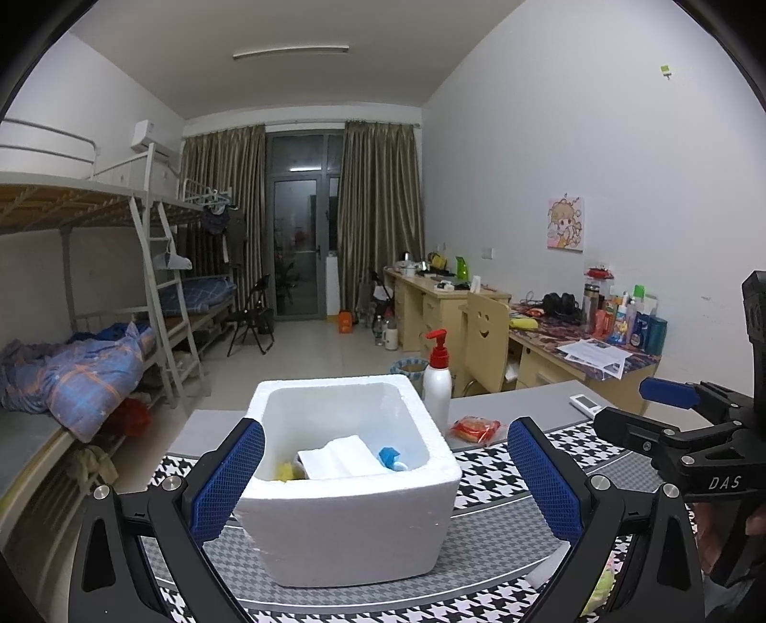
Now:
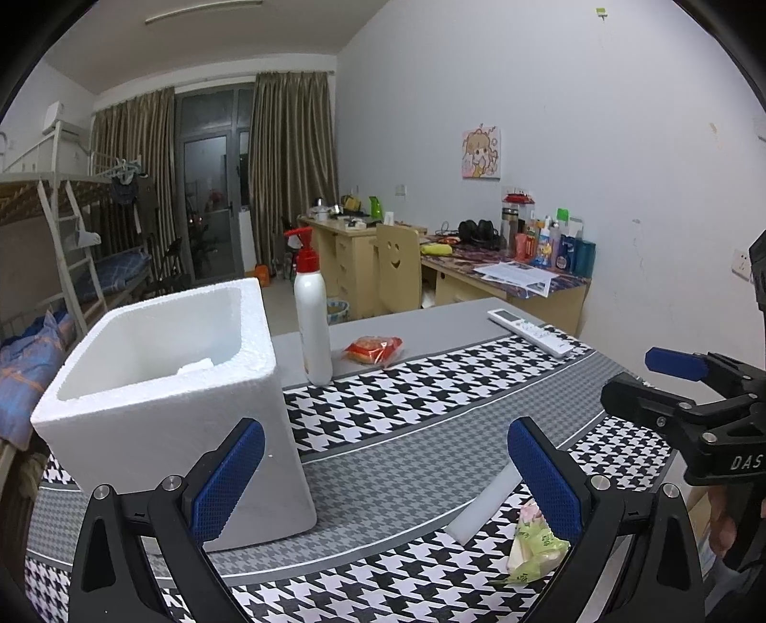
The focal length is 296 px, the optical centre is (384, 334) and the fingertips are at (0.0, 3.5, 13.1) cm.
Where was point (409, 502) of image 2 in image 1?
[501, 557]
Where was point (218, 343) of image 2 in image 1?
[365, 424]
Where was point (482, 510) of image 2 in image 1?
[552, 565]
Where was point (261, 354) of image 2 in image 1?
[447, 460]
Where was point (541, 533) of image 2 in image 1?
[608, 580]
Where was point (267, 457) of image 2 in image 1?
[434, 525]
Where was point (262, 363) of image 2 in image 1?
[451, 468]
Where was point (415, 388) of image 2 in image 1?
[509, 467]
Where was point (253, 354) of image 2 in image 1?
[441, 460]
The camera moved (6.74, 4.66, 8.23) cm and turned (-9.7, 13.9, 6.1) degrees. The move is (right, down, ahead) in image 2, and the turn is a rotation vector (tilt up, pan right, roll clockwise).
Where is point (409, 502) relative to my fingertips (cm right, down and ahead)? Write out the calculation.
Match in image 1: (501, 557)
Lens distortion: too large to triangulate
Depth ≈ 22.9 cm
Right of the camera ≈ 2.1 cm
Down from the camera ≈ 14.8 cm
From the fingertips = (right, down, depth) - fingertips = (2.1, 14.8, 22.9) - (0.0, 3.5, 13.1) = (2.1, 11.3, 9.8) cm
Is that point where the fingertips would close? no
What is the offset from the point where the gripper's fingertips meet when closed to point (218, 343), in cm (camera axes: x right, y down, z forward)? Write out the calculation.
Match in image 1: (365, 424)
Lens distortion: too large to triangulate
Depth ≈ 25.7 cm
Right of the camera ≈ -16.4 cm
Down from the camera ≈ 0.9 cm
From the fingertips = (right, down, depth) - fingertips = (-16.4, 0.9, 25.7) - (0.0, 3.5, 13.1) = (-16.4, -2.6, 12.6) cm
Is that point where the fingertips would close? no
